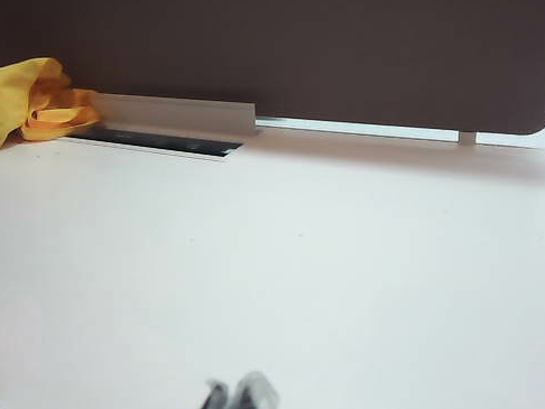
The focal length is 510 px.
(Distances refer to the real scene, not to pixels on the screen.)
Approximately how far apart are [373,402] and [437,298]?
0.403ft

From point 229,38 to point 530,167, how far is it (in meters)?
0.472

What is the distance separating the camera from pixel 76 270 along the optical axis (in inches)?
20.48

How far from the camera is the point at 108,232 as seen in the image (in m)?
0.586

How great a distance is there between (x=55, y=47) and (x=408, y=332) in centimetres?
88.2

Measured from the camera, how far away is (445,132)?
0.752 metres

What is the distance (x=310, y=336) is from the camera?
1.305 feet

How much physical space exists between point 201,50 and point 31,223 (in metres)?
0.382

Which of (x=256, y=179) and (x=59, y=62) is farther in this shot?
(x=59, y=62)

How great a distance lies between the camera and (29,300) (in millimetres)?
481

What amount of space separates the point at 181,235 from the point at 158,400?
0.229 m

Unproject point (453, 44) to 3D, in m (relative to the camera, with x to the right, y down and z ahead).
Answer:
(0.231, -0.204, 0.643)

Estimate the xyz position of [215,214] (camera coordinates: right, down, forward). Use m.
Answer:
(-0.066, 0.012, 0.599)

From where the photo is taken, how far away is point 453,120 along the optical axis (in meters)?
0.696

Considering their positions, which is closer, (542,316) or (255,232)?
(542,316)

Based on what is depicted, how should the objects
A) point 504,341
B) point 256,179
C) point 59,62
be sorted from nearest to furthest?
point 504,341
point 256,179
point 59,62

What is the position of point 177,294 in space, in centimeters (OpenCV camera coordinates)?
(-8.5, 8.1, 46.4)

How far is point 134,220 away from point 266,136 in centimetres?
29.9

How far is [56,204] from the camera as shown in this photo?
67.2 centimetres

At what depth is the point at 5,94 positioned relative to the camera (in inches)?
35.47

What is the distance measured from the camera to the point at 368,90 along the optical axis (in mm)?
729

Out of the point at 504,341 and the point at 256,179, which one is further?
the point at 256,179

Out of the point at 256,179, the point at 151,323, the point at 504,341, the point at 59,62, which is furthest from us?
the point at 59,62
